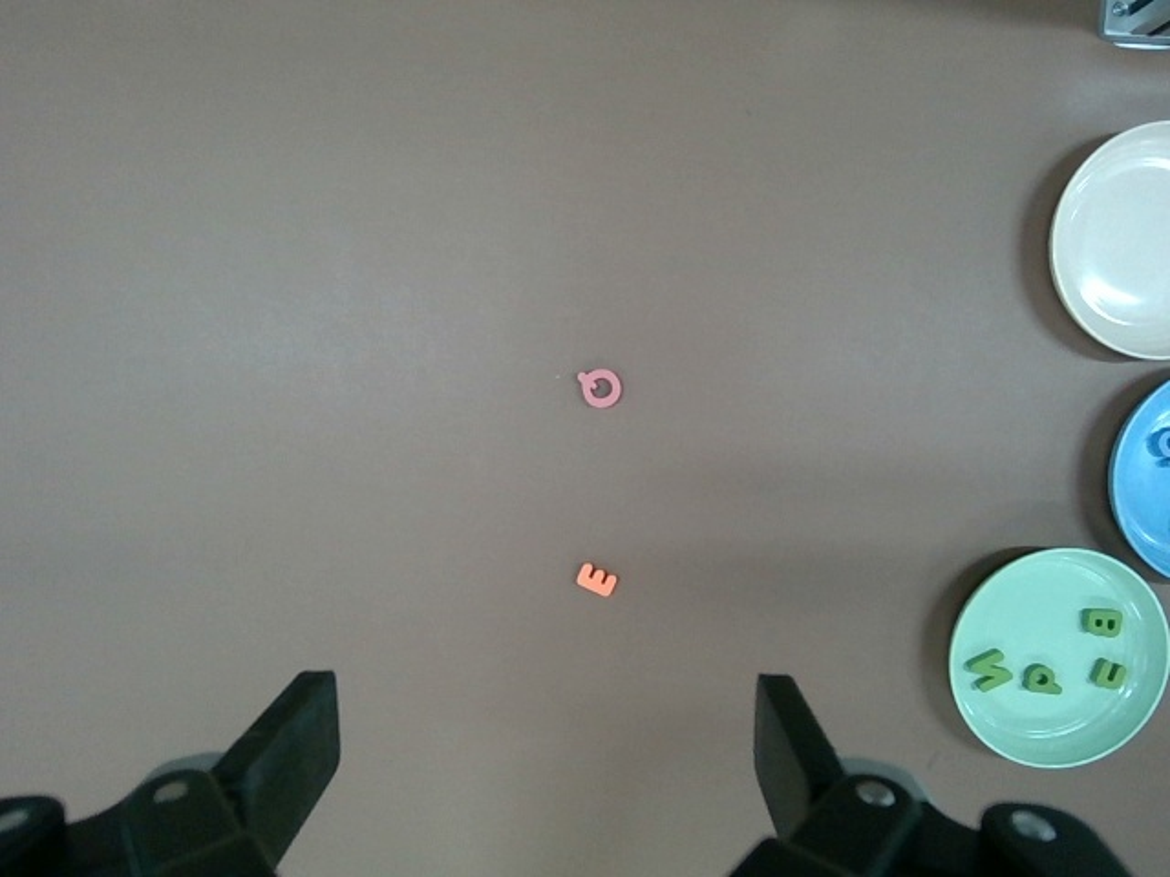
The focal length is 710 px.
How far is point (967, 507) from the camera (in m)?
0.631
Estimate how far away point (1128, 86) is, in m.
0.611
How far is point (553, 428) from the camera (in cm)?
61.4
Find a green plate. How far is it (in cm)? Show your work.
Location: (1052, 596)
Opposite edges: (1059, 549), (1059, 768)
Size in the image = 768 - 549 = 219 px
Real size ≈ 19.8 cm
Distance = focal length * real size / size in the image = 710 * 19.8 / 219 = 64.2 cm
